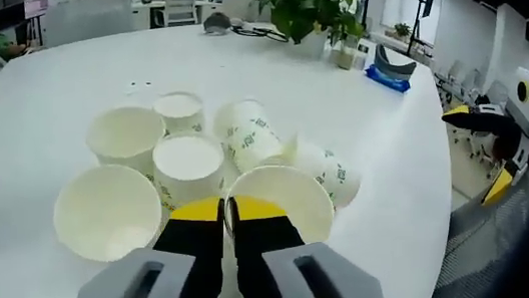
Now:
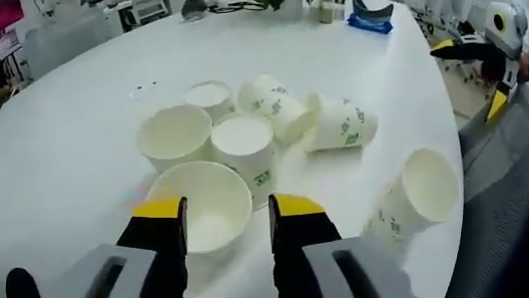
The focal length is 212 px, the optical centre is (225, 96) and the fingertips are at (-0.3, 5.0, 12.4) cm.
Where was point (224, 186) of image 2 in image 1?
[142, 202]
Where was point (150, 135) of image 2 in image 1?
[99, 128]
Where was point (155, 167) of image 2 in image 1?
[98, 160]
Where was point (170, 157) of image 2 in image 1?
[108, 154]
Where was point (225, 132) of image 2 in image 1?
[171, 149]
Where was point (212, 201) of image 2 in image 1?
[127, 213]
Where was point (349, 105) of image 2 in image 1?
[330, 159]
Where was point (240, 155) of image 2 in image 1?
[171, 176]
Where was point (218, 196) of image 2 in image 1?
[134, 210]
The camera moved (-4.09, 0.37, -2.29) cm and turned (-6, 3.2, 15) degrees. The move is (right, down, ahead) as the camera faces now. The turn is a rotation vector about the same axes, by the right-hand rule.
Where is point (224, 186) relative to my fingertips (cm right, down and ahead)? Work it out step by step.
Same point in image 1: (142, 202)
Lens distortion: too large to triangulate
Depth ≈ 14.4 cm
Right of the camera ≈ 0.0 cm
Down from the camera ≈ 6.5 cm
From the fingertips = (right, down, depth) - fingertips = (0.0, 6.5, 14.4) - (-0.3, 5.0, 12.4) = (0.3, 1.5, 2.0) cm
Would the fingertips close on that exact spot? no
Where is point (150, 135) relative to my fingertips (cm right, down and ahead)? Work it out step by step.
Same point in image 1: (99, 128)
Lens distortion: too large to triangulate
Depth ≈ 19.1 cm
Right of the camera ≈ -7.1 cm
Down from the camera ≈ 3.7 cm
From the fingertips = (right, down, depth) - fingertips = (-7.1, 3.7, 19.1) - (-0.3, 5.0, 12.4) = (-6.8, -1.3, 6.7) cm
Would the fingertips close on that exact spot? no
